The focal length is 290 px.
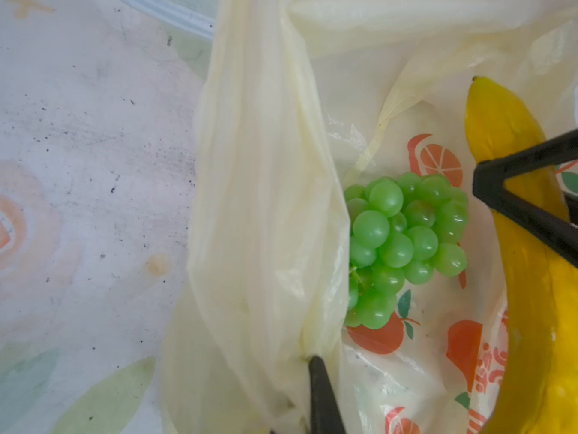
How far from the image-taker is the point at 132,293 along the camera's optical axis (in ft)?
0.536

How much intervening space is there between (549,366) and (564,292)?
3.0cm

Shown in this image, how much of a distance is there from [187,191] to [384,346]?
15.8 cm

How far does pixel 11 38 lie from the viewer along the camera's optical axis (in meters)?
0.180

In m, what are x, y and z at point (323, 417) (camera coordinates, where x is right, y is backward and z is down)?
(0.008, -0.069, 0.044)

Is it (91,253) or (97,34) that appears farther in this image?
(97,34)

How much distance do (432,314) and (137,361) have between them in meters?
0.188

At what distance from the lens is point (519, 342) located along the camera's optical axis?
125mm

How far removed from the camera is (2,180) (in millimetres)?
161

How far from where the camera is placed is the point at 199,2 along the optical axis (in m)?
0.222

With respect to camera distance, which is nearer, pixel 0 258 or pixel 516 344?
pixel 516 344

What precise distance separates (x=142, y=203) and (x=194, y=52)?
11.0 cm

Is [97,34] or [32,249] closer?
[32,249]

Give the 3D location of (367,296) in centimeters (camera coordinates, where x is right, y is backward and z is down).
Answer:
(4.5, -16.0, 4.2)

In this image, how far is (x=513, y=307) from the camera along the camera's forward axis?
0.131 metres

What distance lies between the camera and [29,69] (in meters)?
0.178

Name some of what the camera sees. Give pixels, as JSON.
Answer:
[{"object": "plastic bag", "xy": [263, 179]}]

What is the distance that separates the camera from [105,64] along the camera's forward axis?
0.191 metres
